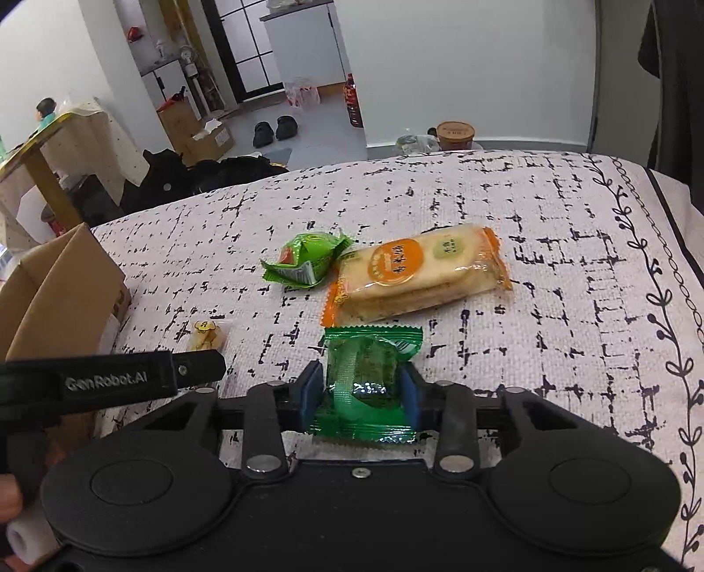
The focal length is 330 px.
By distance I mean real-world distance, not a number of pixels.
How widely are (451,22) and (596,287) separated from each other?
1123 millimetres

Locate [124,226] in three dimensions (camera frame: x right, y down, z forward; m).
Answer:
(-0.355, -0.094, 0.391)

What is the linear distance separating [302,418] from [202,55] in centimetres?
338.4

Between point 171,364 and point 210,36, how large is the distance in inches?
132.52

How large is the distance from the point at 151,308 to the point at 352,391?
0.239m

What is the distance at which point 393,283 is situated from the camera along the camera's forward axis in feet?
0.553

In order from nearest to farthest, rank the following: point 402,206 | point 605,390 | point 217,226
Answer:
point 605,390, point 402,206, point 217,226

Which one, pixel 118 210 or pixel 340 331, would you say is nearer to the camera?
pixel 340 331

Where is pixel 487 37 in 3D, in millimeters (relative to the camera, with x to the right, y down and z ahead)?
(432, -866, 814)

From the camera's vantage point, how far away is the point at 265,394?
3.39 inches

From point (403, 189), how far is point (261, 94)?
3158mm

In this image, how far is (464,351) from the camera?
15.9 centimetres

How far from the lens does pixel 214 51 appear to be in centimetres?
222.9

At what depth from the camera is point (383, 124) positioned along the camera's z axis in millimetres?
1179

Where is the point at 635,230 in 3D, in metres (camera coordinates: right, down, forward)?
(0.191, -0.042, 0.167)

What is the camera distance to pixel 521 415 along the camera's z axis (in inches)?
2.87

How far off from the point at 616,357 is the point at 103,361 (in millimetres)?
230

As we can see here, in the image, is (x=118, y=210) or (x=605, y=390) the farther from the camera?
(x=118, y=210)

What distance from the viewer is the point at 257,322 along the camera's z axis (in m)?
0.214

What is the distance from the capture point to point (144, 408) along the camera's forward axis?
0.184 metres

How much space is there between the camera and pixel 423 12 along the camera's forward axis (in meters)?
0.796

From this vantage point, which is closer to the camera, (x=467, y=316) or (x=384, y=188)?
(x=467, y=316)

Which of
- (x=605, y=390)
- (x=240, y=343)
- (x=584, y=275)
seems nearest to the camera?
(x=605, y=390)
